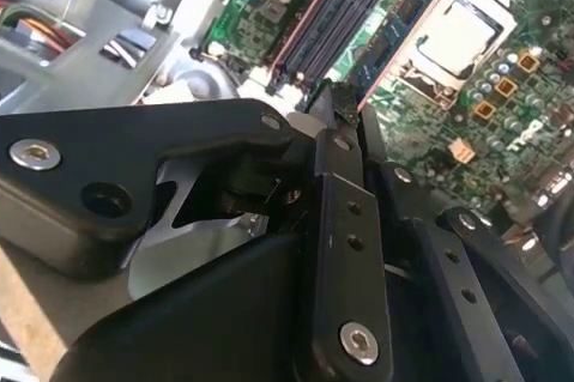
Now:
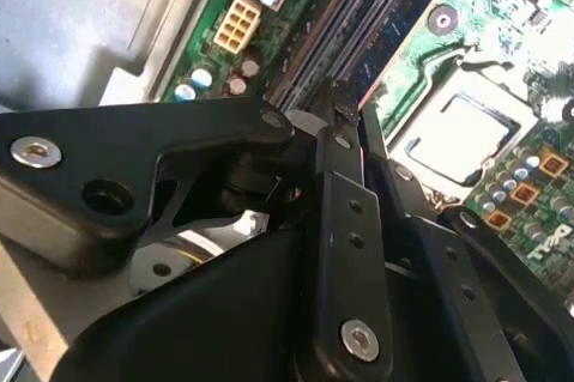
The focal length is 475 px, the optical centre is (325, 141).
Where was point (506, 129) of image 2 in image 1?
[492, 31]
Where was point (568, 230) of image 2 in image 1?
[539, 125]
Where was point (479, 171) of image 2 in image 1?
[471, 66]
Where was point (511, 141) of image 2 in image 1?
[496, 41]
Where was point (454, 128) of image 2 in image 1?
[454, 28]
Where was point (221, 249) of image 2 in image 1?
hidden
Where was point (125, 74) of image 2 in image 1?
out of view
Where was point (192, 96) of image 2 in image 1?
out of view
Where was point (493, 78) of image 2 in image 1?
out of view
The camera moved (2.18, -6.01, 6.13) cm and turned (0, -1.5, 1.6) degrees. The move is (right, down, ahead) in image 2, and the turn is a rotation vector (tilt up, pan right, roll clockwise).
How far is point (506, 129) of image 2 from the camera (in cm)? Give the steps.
In image 1: (492, 31)
Lens distortion: small
With the camera's turn undone = (492, 31) rotated by (0, 1.5, -1.6) degrees = (503, 25)
Shift in y = 25 - 129 = -104 px
Pixels from centre = 25 - 141 = -116 px
Depth = (focal length * move down - pixels from centre * move ahead) / shift = (475 * (-6.01) - (-116) * 6.13) / (-104) = (-2854.75 - (-711.08)) / (-104) = -2143.67 / (-104) = 20.6 cm
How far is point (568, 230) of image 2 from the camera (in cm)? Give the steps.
In image 1: (539, 125)
Lens distortion: small
With the camera's turn undone = (539, 125) rotated by (0, 1.5, -1.6) degrees = (554, 119)
Shift in y = 119 - 230 = -111 px
Pixels from centre = 119 - 141 = -22 px
Depth = (focal length * move down - pixels from centre * move ahead) / shift = (475 * (-6.01) - (-22) * 6.13) / (-111) = (-2854.75 - (-134.86)) / (-111) = -2719.89 / (-111) = 24.5 cm
